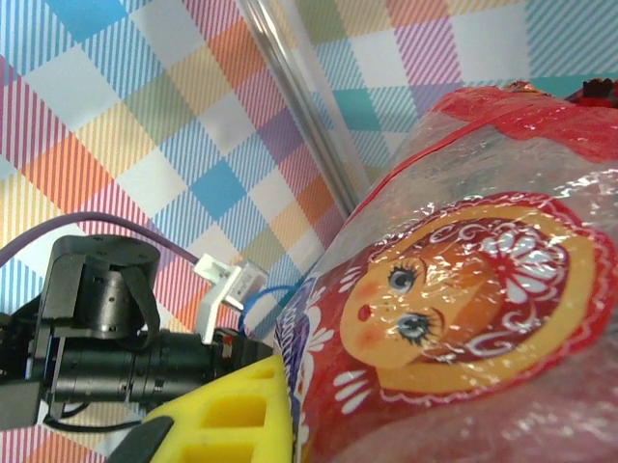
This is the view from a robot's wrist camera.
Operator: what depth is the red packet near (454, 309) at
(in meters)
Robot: ~0.061 m.
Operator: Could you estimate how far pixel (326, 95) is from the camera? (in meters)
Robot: ~0.729 m.
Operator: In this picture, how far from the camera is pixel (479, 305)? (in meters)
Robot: ~0.060 m.
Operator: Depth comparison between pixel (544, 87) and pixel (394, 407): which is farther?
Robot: Pixel (544, 87).
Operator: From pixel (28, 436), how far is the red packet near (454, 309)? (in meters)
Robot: ~0.785 m.
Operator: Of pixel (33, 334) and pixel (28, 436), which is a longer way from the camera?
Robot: Pixel (28, 436).
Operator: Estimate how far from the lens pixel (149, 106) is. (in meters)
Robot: ~0.603 m.
